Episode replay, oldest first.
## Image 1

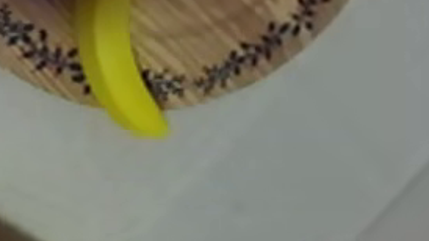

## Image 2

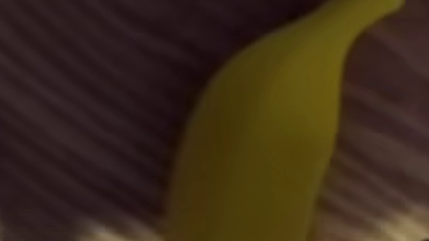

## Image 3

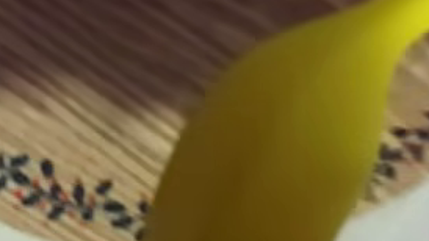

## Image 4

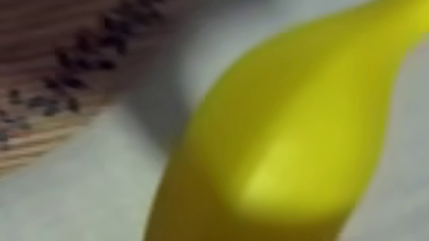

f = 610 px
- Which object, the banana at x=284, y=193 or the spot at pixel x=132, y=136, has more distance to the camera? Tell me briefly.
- It's the spot at pixel x=132, y=136.
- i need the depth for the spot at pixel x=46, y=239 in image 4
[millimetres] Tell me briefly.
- Close to 289 mm.
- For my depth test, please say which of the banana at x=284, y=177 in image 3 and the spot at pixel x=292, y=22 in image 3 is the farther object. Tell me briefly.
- The spot at pixel x=292, y=22 in image 3, I'd say.
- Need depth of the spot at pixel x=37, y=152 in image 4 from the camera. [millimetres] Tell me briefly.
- Roughly 258 mm.
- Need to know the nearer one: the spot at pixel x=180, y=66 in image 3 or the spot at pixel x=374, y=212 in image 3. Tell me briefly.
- That would be the spot at pixel x=180, y=66 in image 3.
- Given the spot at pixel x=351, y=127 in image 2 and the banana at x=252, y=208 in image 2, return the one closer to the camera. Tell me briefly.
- It's the banana at x=252, y=208 in image 2.
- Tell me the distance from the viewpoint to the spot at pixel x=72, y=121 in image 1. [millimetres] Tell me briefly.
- Maybe 394 mm.
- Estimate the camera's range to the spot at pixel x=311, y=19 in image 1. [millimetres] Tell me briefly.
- The spot at pixel x=311, y=19 in image 1 sits about 410 mm away.
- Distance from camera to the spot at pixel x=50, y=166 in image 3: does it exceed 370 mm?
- no
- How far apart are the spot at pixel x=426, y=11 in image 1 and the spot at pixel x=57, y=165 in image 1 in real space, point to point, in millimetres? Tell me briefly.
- 304 mm
